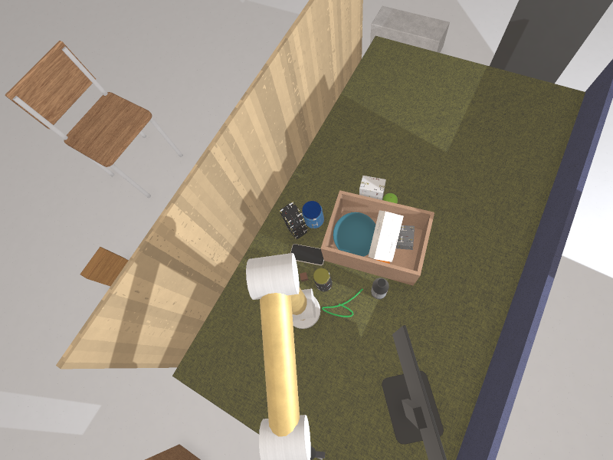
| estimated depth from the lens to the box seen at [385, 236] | 1.32 meters. |
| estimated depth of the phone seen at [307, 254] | 1.53 meters. |
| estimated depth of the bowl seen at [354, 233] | 1.43 meters. |
